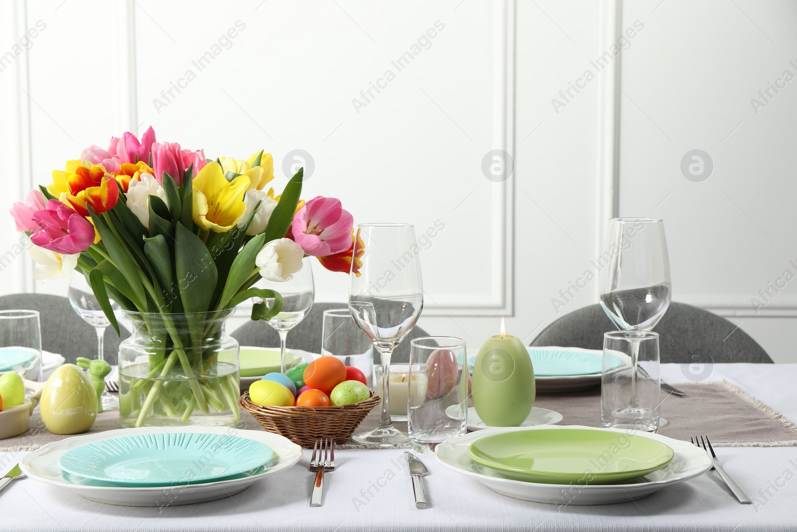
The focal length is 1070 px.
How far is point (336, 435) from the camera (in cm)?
121.8
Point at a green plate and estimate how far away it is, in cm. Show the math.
Position in the image: (570, 455)
Opposite edges: (468, 452), (672, 457)
Apparent span = √((672 - 468)² + (457 - 452)²) = 204 px
Physical span ≈ 20.9 cm
Distance = focal length · physical span / apparent span = 1070 · 20.9 / 204 = 109.6 cm
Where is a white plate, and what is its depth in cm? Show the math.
Position in the image: (158, 496)
Opposite edges: (24, 472), (299, 458)
Apparent span = √((299 - 24)² + (472 - 458)²) = 275 px
Physical span ≈ 26.3 cm
Distance = focal length · physical span / apparent span = 1070 · 26.3 / 275 = 102.3 cm
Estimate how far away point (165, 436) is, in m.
1.144
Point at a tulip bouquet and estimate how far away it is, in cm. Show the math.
Position in the image: (179, 259)
Opposite edges: (21, 202), (358, 273)
Apparent span = √((358 - 21)² + (273 - 202)²) = 344 px
Physical span ≈ 38.4 cm
Distance = focal length · physical span / apparent span = 1070 · 38.4 / 344 = 119.4 cm
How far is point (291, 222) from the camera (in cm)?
122.5
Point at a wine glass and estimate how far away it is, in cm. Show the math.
Position in the image: (386, 306)
Opposite edges: (382, 446), (389, 223)
Apparent span = √((389 - 382)² + (446 - 223)²) = 223 px
Physical span ≈ 24.6 cm
Distance = focal length · physical span / apparent span = 1070 · 24.6 / 223 = 118.0 cm
